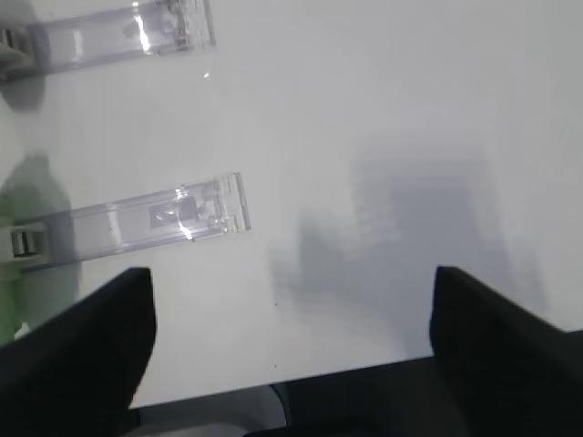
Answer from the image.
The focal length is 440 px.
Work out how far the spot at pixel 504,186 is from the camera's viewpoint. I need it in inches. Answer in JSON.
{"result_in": 11}
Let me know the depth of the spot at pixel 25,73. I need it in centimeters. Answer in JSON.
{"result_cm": 30}
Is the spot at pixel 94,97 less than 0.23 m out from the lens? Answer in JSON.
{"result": false}
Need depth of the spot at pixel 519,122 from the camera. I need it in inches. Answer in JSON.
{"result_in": 12}
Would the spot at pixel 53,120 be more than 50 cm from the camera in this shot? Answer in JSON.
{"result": false}
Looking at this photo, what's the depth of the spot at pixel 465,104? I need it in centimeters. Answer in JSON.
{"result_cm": 30}
